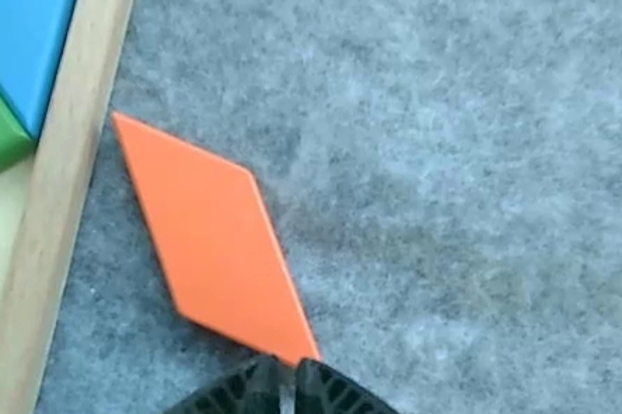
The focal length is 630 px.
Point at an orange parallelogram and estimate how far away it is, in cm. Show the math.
Position in the image: (216, 246)
Edges: (159, 256), (268, 216)
Size in pixels = √((268 − 159)² + (256 − 216)²) = 116 px
Actual size ≈ 2.5 cm
Distance = focal length × actual size ÷ size in pixels = 630 × 2.5 ÷ 116 = 13.6 cm
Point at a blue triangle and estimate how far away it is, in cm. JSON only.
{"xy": [14, 24], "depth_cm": 14.3}
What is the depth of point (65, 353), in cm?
13.8
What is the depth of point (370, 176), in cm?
15.2
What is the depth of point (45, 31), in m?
0.14
